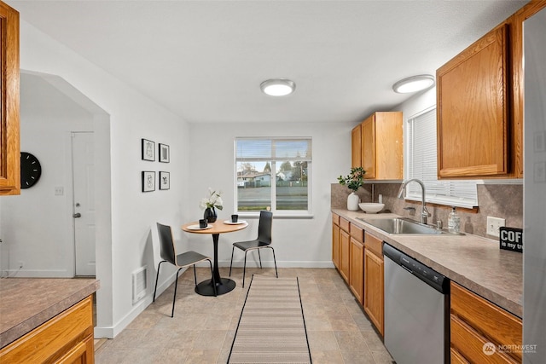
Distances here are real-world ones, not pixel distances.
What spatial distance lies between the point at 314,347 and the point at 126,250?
6.23 feet

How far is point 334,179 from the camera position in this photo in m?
4.02

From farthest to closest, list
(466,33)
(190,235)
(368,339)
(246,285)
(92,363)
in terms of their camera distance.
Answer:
1. (190,235)
2. (246,285)
3. (368,339)
4. (466,33)
5. (92,363)

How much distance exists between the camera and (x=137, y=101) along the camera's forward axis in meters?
2.64

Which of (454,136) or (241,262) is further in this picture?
(241,262)

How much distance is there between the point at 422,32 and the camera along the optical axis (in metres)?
1.58

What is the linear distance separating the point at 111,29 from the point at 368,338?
9.81 ft

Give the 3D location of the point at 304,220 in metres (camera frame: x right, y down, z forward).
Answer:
(0.50, 0.61, 4.05)

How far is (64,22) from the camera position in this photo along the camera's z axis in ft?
4.86

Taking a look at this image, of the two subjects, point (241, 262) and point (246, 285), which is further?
point (241, 262)

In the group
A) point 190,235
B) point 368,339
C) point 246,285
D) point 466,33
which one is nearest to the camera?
point 466,33

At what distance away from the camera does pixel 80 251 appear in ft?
11.6

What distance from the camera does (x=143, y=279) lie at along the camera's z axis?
2688 mm

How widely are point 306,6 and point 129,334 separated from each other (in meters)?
2.86

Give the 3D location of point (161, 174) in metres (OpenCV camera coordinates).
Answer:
(-1.38, -0.09, 3.14)

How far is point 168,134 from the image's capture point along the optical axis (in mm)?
3359

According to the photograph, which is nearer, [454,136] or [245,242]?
[454,136]

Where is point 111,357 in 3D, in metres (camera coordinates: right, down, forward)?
(-1.25, 1.36, 1.97)

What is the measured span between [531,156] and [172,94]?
2854 millimetres

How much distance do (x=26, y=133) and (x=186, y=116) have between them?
212 cm

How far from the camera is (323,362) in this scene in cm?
189

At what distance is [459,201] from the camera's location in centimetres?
218

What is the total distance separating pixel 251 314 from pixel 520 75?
2699mm
